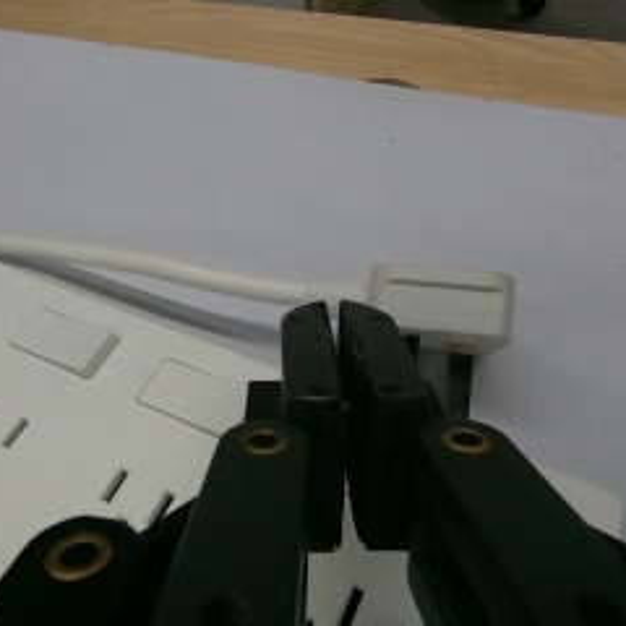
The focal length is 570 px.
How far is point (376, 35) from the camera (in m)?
0.323
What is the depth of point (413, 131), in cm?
23.1
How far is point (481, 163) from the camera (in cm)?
21.4
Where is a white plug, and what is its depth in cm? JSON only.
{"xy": [452, 306], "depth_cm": 13.5}
